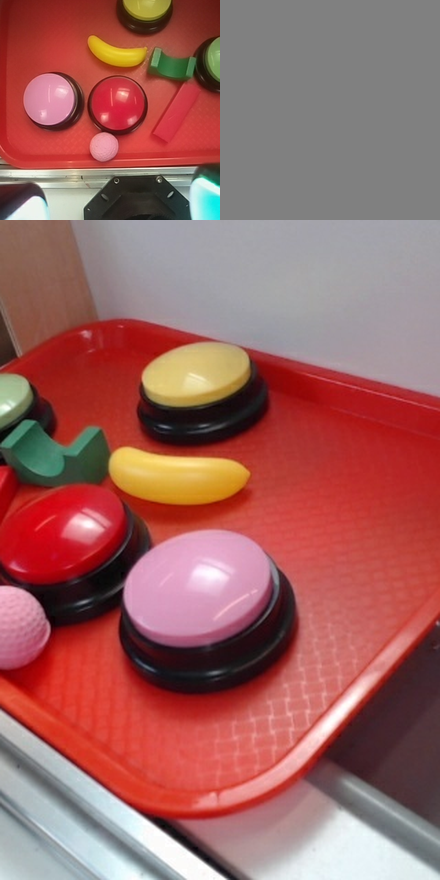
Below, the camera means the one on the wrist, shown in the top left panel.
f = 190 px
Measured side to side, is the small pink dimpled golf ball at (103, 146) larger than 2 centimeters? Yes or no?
Yes.
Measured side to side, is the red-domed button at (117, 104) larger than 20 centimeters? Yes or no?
No.
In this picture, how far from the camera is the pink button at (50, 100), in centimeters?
25.2 centimeters.
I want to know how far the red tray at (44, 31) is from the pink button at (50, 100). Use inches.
4.8 inches.
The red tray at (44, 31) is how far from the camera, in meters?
0.288 meters.
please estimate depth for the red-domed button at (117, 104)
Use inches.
10.2 inches.
